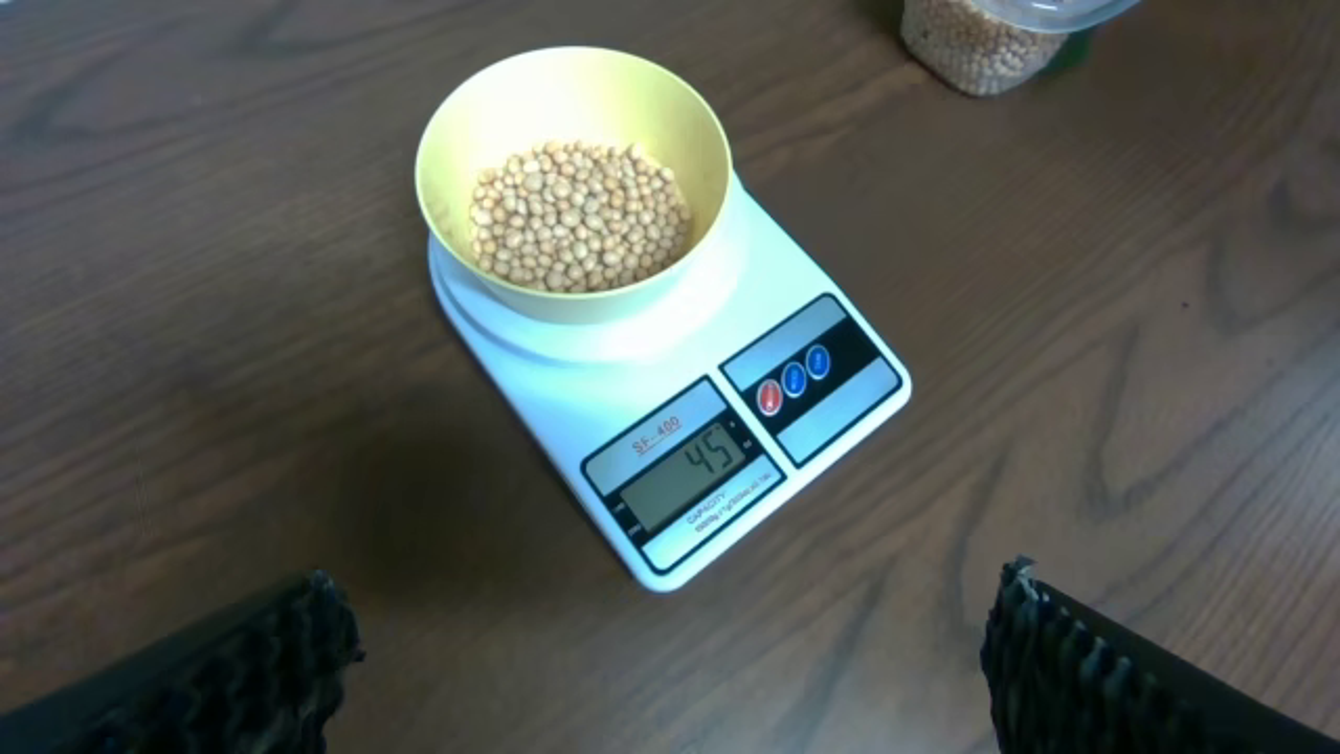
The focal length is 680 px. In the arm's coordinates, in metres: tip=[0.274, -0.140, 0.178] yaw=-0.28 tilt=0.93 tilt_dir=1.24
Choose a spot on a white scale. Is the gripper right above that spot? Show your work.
White scale: pixel (807, 294)
Where the gripper would land: (637, 683)
Offset right in the picture ≈ 0.071 m
Offset up in the picture ≈ 0.163 m
Picture right, in the arm's axes = (cos(yaw), sin(yaw)) = (cos(-0.28), sin(-0.28)) = (0.961, -0.276)
Picture up, in the arm's axes = (-sin(yaw), cos(yaw)) = (0.276, 0.961)
Move = offset right * picture right + offset up * picture up = 0.071 * (0.961, -0.276) + 0.163 * (0.276, 0.961) = (0.113, 0.137) m
Goal = tip + move = (0.274, -0.140) + (0.113, 0.137) = (0.387, -0.003) m
Length of the move = sqrt(0.113^2 + 0.137^2) = 0.178 m
Lined up (within 0.02 m)? 0.178 >= 0.02, so no
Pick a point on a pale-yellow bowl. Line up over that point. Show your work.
Pale-yellow bowl: pixel (574, 187)
Where the gripper would land: (637, 683)
Offset right in the picture ≈ -0.035 m
Offset up in the picture ≈ 0.192 m
Picture right, in the arm's axes = (cos(yaw), sin(yaw)) = (cos(-0.28), sin(-0.28)) = (0.961, -0.276)
Picture up, in the arm's axes = (-sin(yaw), cos(yaw)) = (0.276, 0.961)
Move = offset right * picture right + offset up * picture up = -0.035 * (0.961, -0.276) + 0.192 * (0.276, 0.961) = (0.019, 0.194) m
Goal = tip + move = (0.274, -0.140) + (0.019, 0.194) = (0.293, 0.054) m
Length of the move = sqrt(0.019^2 + 0.194^2) = 0.195 m
Lined up already (within 0.02 m)? 0.195 >= 0.02, so no
